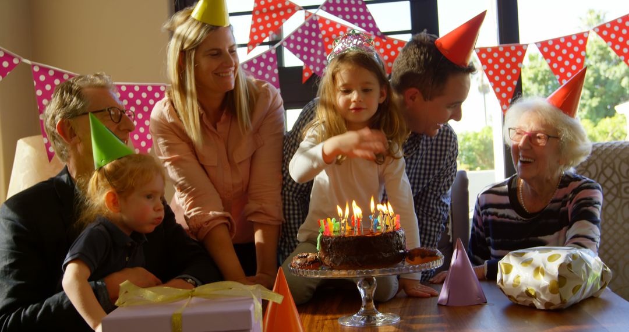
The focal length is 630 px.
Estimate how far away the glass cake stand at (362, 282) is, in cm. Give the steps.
Edges: (289, 271), (443, 256)
Real size: about 34.9 cm
Size in pixels = sqrt((443 - 289)^2 + (271 - 256)^2) = 155 px
Distance from the camera = focal length * real size / size in pixels = 630 * 34.9 / 155 = 141.9 cm
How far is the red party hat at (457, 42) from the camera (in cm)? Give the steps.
Edges: (485, 10), (464, 68)
Real size: about 20.7 cm
Size in pixels = sqrt((485 - 464)^2 + (68 - 10)^2) = 62 px
Distance from the camera = focal length * real size / size in pixels = 630 * 20.7 / 62 = 210.3 cm
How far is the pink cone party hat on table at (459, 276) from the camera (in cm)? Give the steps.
Edges: (459, 238), (459, 306)
Real size: about 16.7 cm
Size in pixels = 306 - 238 = 68 px
Distance from the camera = focal length * real size / size in pixels = 630 * 16.7 / 68 = 154.7 cm
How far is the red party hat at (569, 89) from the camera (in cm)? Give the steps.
Edges: (585, 66), (573, 118)
Real size: about 18.8 cm
Size in pixels = sqrt((585 - 573)^2 + (118 - 66)^2) = 53 px
Distance from the camera = focal length * real size / size in pixels = 630 * 18.8 / 53 = 223.5 cm
